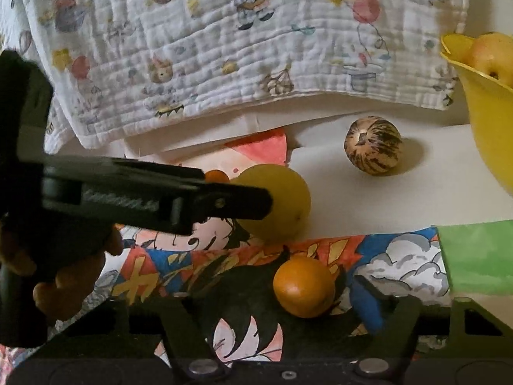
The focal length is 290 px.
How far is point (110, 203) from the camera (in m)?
0.103
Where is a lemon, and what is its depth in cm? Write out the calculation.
Pixel: (287, 187)
Opposite edges: (267, 163), (279, 241)
Span in pixels = √((279 - 267)² + (241 - 163)²) = 79 px
Actual span ≈ 5.7 cm
Distance = focal length · actual span / span in pixels = 290 · 5.7 / 79 = 20.9 cm
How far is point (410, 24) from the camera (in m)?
0.189
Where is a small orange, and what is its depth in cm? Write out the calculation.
Pixel: (304, 285)
Opposite edges: (286, 261), (322, 313)
Span in pixels = √((322 - 286)² + (313 - 261)²) = 63 px
Actual span ≈ 3.4 cm
Distance = focal length · actual span / span in pixels = 290 · 3.4 / 63 = 15.7 cm
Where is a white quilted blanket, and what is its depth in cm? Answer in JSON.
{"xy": [144, 38], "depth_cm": 23.5}
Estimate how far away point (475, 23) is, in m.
0.186
